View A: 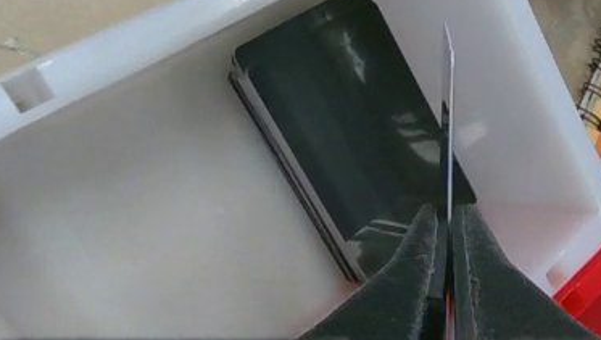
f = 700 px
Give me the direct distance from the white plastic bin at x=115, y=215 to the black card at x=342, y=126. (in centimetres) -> 7.4 centimetres
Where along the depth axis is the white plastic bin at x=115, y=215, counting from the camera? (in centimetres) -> 23.0 centimetres
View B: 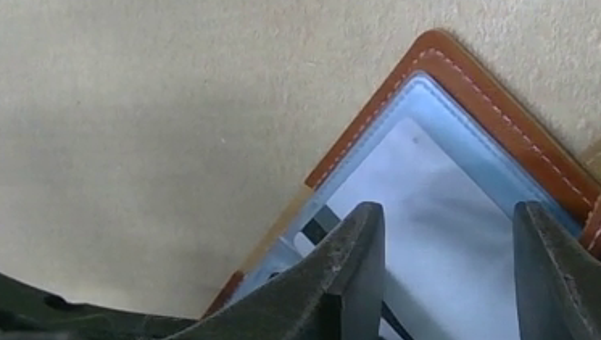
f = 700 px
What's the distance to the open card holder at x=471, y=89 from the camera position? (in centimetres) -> 14.3 centimetres
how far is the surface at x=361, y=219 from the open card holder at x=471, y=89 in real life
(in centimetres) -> 3.7 centimetres
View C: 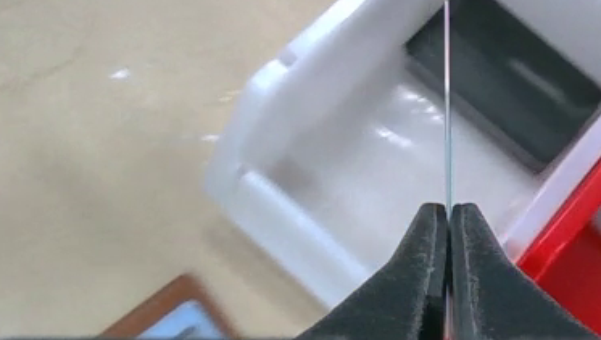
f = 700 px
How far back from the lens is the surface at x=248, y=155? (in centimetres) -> 29.9 centimetres
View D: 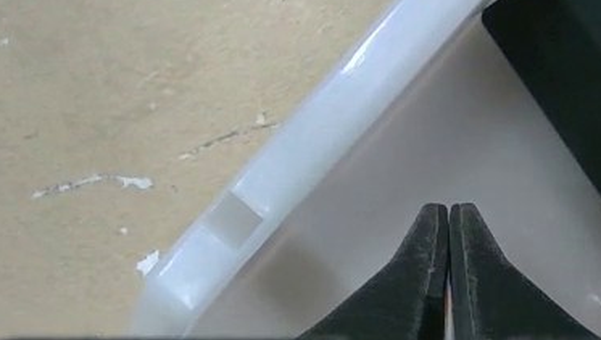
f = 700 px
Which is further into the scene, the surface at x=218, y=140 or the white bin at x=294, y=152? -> the surface at x=218, y=140
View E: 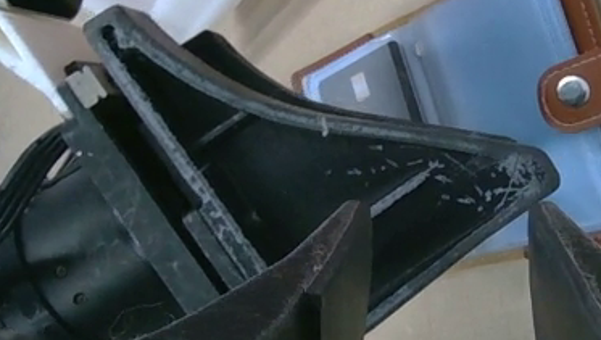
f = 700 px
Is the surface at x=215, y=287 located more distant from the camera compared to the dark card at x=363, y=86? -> nope
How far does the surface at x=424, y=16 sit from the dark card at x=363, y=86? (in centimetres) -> 4.3 centimetres
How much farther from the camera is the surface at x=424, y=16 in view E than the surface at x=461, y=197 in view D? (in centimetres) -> 8.0 centimetres
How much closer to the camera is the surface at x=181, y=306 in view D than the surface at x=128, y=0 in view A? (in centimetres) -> 11.6 centimetres
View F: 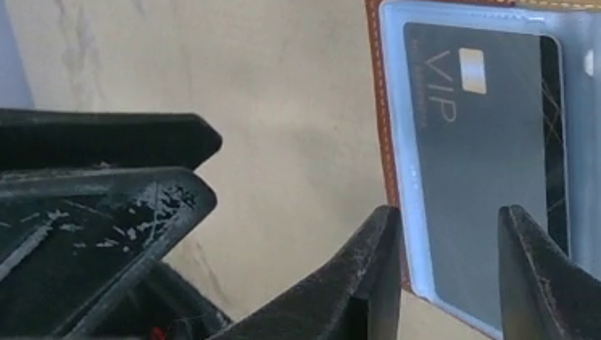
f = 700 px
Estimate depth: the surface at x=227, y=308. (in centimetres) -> 42.0 centimetres
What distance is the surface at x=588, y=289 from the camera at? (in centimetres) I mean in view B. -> 8.9 centimetres
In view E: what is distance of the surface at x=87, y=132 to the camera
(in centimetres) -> 19.1 centimetres
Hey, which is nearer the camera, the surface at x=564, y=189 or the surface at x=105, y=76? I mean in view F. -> the surface at x=564, y=189
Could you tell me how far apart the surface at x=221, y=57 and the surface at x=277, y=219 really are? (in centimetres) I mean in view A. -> 5.8 centimetres
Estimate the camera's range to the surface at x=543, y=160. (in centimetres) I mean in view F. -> 15.5 centimetres
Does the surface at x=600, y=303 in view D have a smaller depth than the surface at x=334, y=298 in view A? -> yep
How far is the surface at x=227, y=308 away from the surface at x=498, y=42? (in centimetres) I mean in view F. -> 29.8 centimetres
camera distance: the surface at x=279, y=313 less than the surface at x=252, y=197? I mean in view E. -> yep
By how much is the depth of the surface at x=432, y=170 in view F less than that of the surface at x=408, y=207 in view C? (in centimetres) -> 13.9 centimetres
